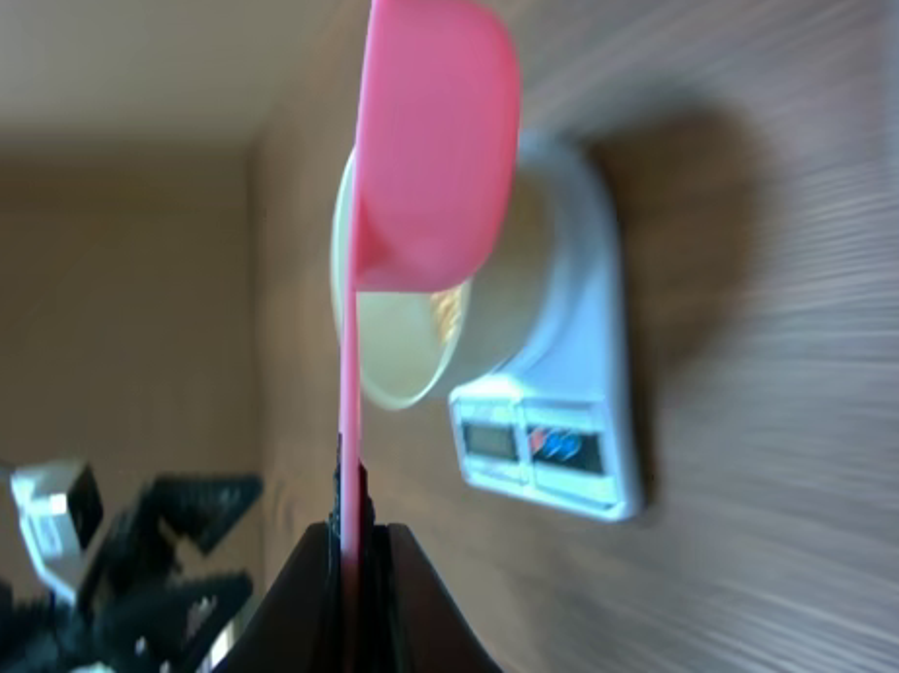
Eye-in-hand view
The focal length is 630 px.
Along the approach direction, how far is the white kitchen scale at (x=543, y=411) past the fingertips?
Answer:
approximately 23.7 cm
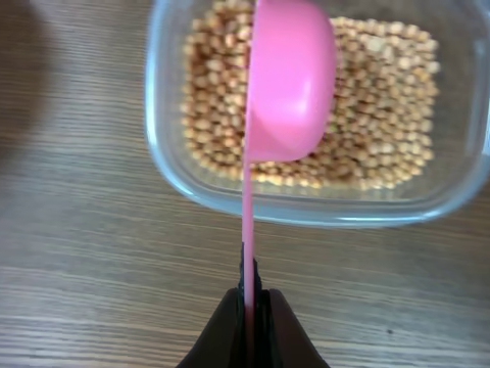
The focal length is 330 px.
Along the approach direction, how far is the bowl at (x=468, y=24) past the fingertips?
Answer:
approximately 9.6 cm
